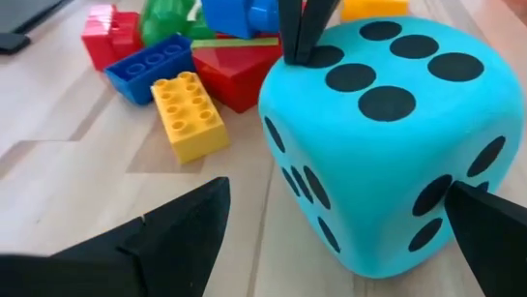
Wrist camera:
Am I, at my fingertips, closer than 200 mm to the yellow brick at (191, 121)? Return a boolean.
true
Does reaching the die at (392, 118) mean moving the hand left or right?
right
